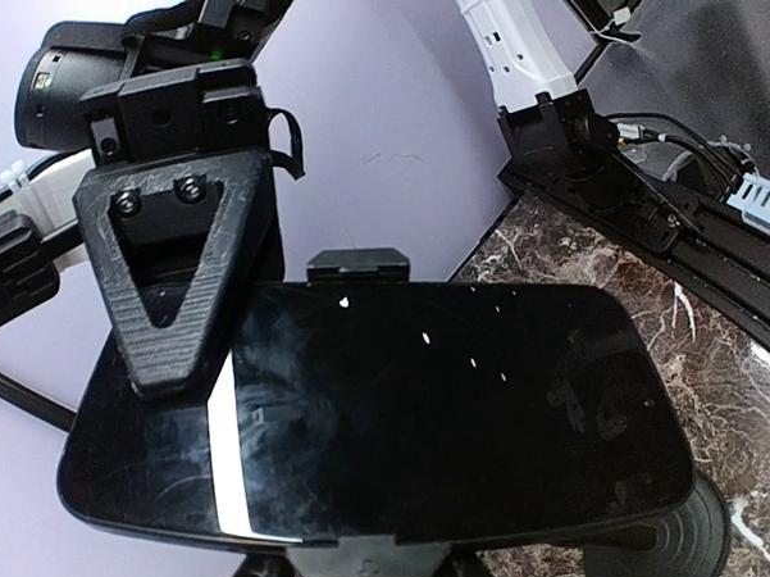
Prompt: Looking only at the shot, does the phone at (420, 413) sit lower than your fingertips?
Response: no

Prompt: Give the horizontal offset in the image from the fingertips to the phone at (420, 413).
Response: 0.012 m right

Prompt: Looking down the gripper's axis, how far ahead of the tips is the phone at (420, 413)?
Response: 0.010 m

